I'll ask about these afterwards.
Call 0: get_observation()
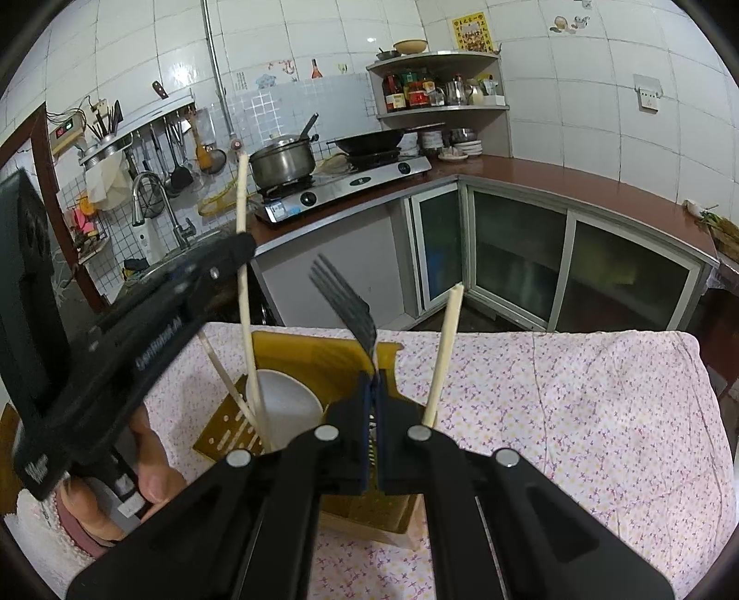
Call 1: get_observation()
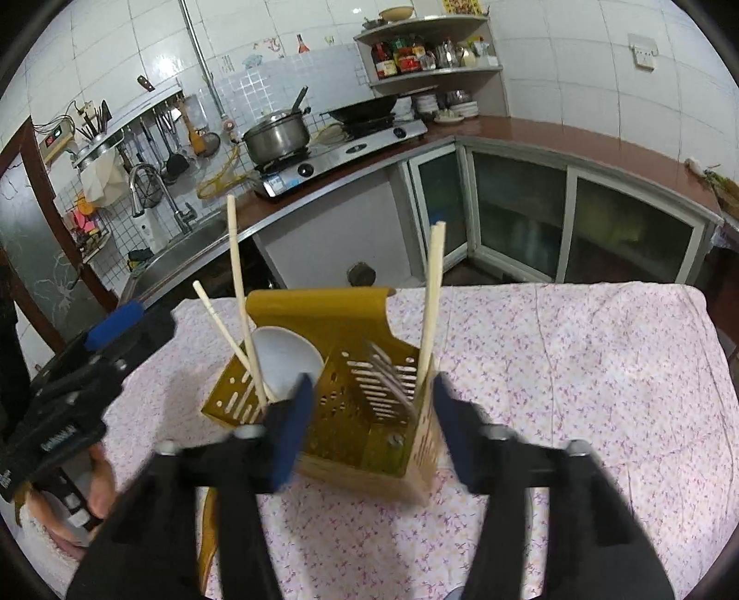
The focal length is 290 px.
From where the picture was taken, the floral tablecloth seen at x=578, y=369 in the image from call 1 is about 234 millimetres away.
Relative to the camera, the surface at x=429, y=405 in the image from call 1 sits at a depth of 150 millimetres.
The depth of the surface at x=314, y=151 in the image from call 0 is 1316 millimetres.
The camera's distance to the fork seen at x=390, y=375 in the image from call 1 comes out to 190 millimetres.
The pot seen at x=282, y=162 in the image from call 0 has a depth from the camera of 896 millimetres.
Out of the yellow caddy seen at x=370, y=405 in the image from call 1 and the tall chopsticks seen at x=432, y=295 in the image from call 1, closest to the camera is the tall chopsticks.
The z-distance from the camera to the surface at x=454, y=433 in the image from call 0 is 258 millimetres.
